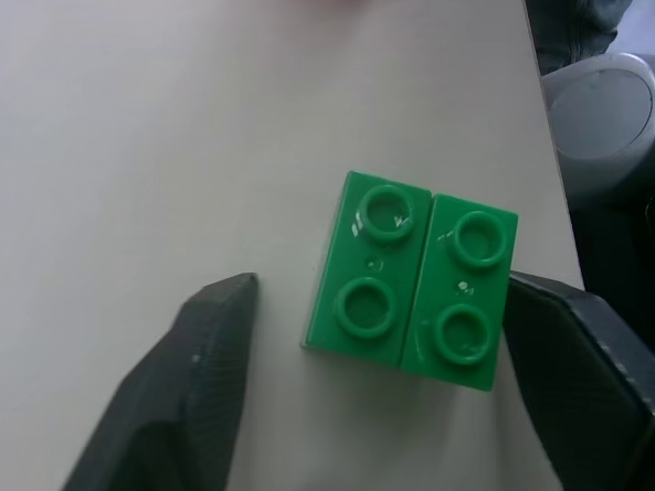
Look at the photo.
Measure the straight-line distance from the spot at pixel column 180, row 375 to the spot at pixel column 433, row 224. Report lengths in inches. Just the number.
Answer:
2
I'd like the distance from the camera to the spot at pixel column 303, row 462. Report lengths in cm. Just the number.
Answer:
9
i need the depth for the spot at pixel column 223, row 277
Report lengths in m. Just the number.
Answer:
0.10
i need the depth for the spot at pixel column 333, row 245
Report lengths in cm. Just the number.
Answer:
9
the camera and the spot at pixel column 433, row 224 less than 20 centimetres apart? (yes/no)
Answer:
yes
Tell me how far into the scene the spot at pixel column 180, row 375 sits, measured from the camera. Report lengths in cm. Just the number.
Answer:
6
